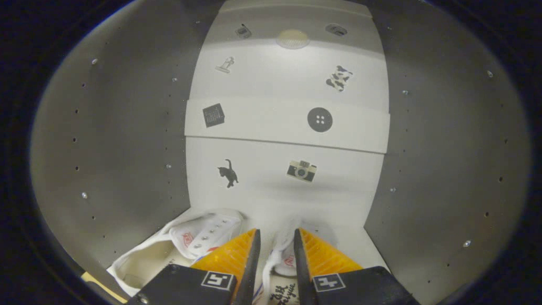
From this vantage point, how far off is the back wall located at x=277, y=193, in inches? 11 inches
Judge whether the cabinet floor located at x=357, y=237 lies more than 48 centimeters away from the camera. Nope
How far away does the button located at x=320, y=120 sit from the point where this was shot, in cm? 25 centimeters
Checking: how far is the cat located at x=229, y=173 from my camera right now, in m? 0.28 meters
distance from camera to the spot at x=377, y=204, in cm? 23 centimeters
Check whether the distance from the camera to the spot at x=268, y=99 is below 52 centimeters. Yep
